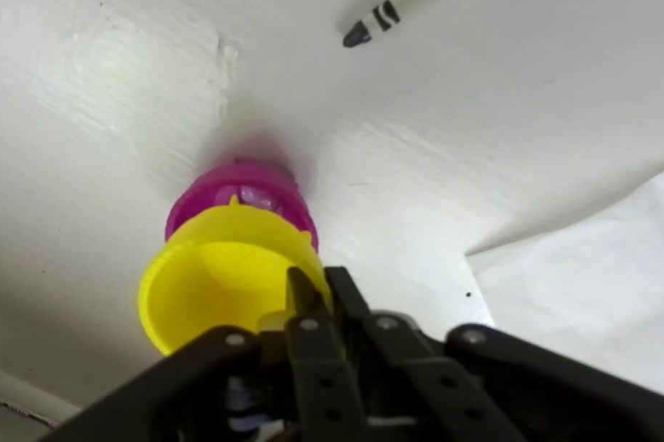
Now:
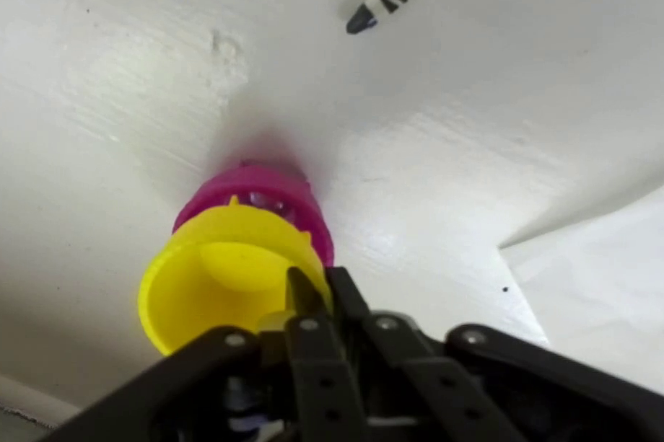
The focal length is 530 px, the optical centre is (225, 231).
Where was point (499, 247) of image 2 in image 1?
[465, 254]
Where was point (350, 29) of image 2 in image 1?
[346, 43]
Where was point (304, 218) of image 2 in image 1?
[292, 216]
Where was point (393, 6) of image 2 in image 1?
[387, 25]
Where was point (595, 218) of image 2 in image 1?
[551, 232]
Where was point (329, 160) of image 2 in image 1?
[317, 163]
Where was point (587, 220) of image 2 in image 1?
[544, 233]
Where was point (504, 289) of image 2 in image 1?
[468, 294]
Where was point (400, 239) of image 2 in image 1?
[376, 241]
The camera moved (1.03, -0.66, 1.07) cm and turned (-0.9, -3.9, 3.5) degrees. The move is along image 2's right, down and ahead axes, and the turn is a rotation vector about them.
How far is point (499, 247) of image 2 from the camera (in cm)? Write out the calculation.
Same point in image 1: (465, 254)
Lens distortion: small
Corrected for the turn = (465, 254) rotated by (0.9, 3.9, -3.5) degrees = (511, 230)
Disparity in y = 230 − 247 = -17 px
Pixels from centre = 230 − 231 = -1 px
Depth = (focal length × move down − pixels from centre × move ahead) / disparity = (530 × (-0.66) − (-1) × 1.07) / (-17) = (-349.8 − (-1.07)) / (-17) = -348.73 / (-17) = 20.5 cm
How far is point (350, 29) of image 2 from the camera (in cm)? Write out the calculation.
Same point in image 1: (346, 43)
Lens distortion: small
Corrected for the turn = (346, 43) rotated by (0.9, 3.9, -3.5) degrees = (373, 22)
Disparity in x = 373 − 350 = 23 px
Pixels from centre = 373 − 225 = 148 px
Depth = (focal length × move right − pixels from centre × move ahead) / disparity = (530 × 1.03 − 148 × 1.07) / 23 = (545.9 − 158.36) / 23 = 387.54 / 23 = 16.8 cm
